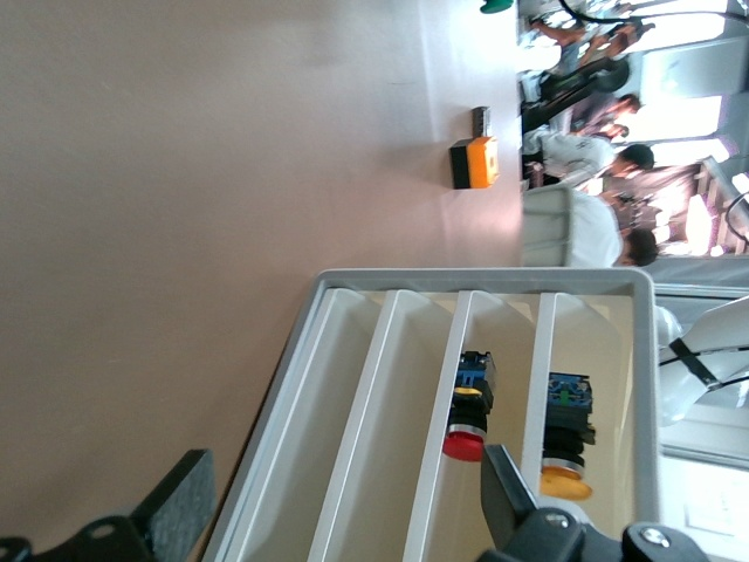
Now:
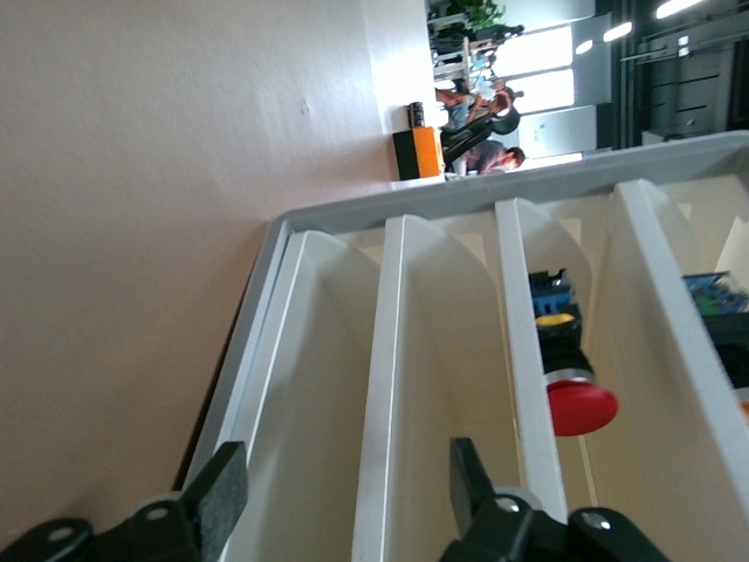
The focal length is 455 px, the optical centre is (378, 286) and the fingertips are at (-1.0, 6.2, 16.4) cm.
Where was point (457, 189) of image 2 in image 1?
[435, 277]
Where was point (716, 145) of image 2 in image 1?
[613, 278]
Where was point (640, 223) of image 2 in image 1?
[541, 330]
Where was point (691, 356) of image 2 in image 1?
[528, 434]
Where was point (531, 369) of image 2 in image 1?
[441, 422]
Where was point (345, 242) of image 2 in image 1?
[364, 296]
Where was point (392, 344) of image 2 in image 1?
[368, 389]
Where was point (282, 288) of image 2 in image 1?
[315, 329]
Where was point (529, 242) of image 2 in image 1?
[481, 320]
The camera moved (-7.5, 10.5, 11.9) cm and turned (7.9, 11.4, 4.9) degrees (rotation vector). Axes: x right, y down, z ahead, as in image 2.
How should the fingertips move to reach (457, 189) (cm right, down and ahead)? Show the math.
In image 1: (435, 277)
Lens distortion: small
Without the rotation = (435, 277) rotated by (-7.9, -11.4, -4.9) degrees = (346, 339)
Shift in y = 339 - 189 = 150 px
Pixels from centre = 339 - 286 = 53 px
Depth = (focal length × move down - pixels from centre × move ahead) / shift = (455 × 10.5 - 53 × 11.9) / 150 = (4777.5 - 630.7) / 150 = 4146.8 / 150 = 27.6 cm
Right of the camera = (x - centre x) × depth / focal length = (457 - 378) × 27.6 / 455 = 4.8 cm
Down from the camera = (y - centre y) × depth / focal length = (189 - 286) × 27.6 / 455 = -5.9 cm
Offset = (right, down, depth) - fingertips = (4.8, -5.9, 27.6) - (-1.0, 6.2, 16.4) = (5.8, -12.1, 11.2) cm
Between the fingers? no
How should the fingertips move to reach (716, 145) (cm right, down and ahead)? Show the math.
In image 1: (613, 278)
Lens distortion: small
Without the rotation = (613, 278) rotated by (-7.9, -11.4, -4.9) degrees = (510, 324)
Shift in x = 510 - 716 = -206 px
Pixels from centre = 510 - 378 = 132 px
Depth = (focal length × move right - pixels from centre × move ahead) / shift = (455 × (-7.5) - 132 × 11.9) / (-206) = (-3412.5 - 1570.8) / (-206) = -4983.3 / (-206) = 24.2 cm
Right of the camera ≈ 18.2 cm
Down from the camera ≈ -7.6 cm
Offset = (right, down, depth) - fingertips = (18.2, -7.6, 24.2) - (-1.0, 6.2, 16.4) = (19.2, -13.8, 7.8) cm
Between the fingers? no
